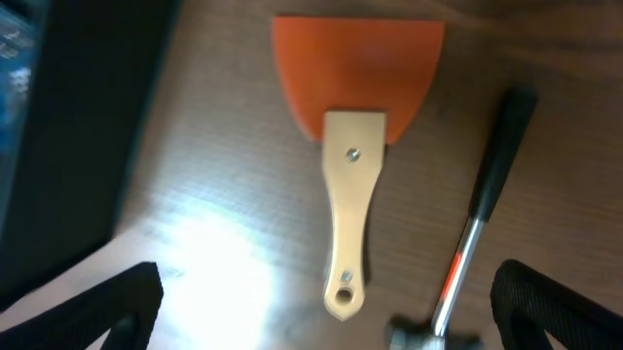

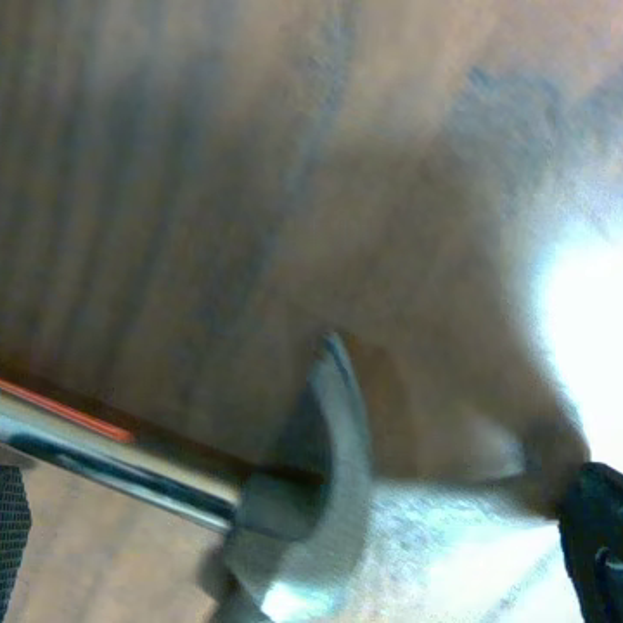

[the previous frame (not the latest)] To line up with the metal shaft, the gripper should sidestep right.
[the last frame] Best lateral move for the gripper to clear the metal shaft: right.
